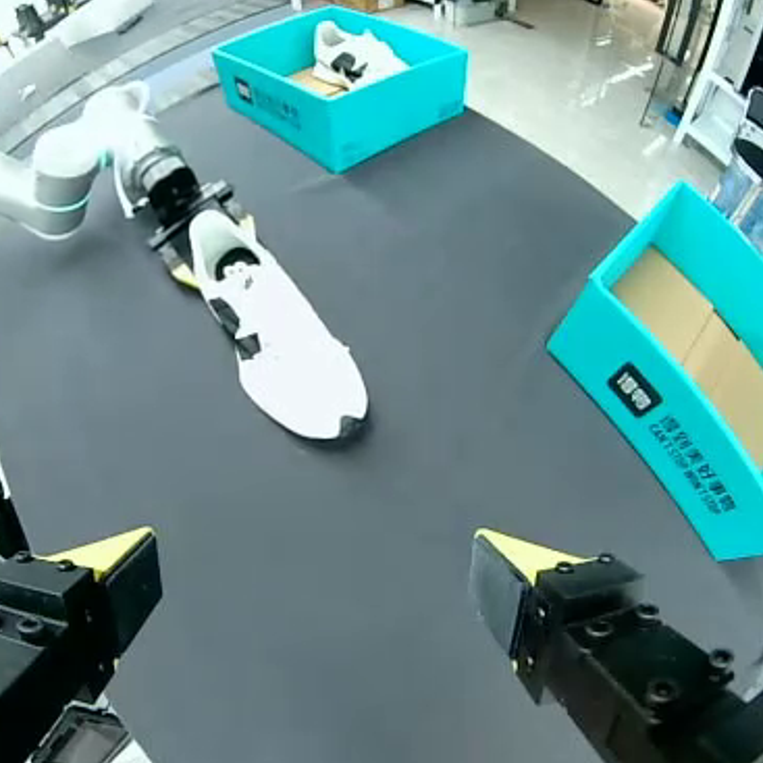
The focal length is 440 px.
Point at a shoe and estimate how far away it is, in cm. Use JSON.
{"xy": [296, 371], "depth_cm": 43.9}
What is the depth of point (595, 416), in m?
0.425
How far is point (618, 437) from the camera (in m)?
0.412
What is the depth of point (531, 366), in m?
0.460
